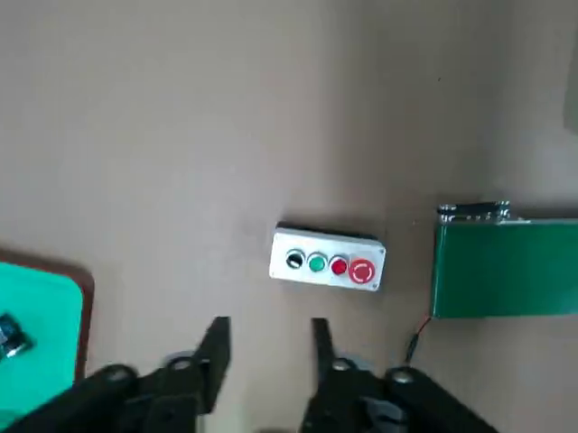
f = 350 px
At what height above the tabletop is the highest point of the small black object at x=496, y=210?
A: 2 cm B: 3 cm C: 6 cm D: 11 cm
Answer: C
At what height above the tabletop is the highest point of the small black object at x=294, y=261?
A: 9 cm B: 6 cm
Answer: A
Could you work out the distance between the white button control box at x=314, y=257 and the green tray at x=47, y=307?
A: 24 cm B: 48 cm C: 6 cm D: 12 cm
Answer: B
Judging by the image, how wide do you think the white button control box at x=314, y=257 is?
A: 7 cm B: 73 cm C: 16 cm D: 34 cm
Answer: A
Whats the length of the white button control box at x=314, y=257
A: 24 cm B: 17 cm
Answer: B
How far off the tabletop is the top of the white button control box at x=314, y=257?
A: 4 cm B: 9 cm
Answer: B
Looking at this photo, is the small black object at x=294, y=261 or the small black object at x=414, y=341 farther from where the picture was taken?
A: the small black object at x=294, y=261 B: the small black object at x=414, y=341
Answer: B
